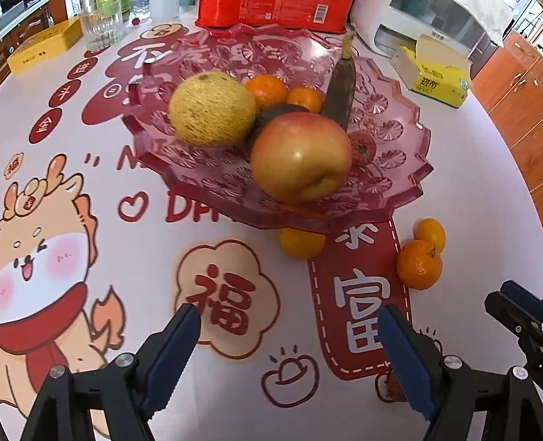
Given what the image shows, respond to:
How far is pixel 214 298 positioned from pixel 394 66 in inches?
19.99

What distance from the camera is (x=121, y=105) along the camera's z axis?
260 millimetres

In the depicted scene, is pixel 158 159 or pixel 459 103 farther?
pixel 459 103

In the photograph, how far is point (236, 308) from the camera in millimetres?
187

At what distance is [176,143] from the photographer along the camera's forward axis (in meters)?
0.196

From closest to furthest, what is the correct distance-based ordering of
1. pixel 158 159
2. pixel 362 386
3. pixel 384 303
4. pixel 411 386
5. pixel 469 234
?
pixel 411 386, pixel 158 159, pixel 362 386, pixel 384 303, pixel 469 234

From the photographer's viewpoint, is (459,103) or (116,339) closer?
(116,339)

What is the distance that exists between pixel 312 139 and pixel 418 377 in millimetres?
128

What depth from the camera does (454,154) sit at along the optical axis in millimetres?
324

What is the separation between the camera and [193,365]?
163mm

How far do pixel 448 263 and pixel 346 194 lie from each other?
0.505ft

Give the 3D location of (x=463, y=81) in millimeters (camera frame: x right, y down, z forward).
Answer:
(358, -277, 346)

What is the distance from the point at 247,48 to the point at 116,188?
214mm

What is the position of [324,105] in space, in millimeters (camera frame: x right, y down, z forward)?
(53, -119, 248)

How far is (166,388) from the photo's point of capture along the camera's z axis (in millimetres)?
70

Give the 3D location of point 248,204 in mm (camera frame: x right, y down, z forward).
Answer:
(-14, -10, 157)

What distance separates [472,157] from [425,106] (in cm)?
12.0

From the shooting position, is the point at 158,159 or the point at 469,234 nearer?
the point at 158,159

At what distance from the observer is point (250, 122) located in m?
0.181

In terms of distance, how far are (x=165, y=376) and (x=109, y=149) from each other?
0.244m

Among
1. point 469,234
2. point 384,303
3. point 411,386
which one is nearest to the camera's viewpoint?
point 411,386

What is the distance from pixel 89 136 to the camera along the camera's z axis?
23.5cm

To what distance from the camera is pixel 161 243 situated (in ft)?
0.654
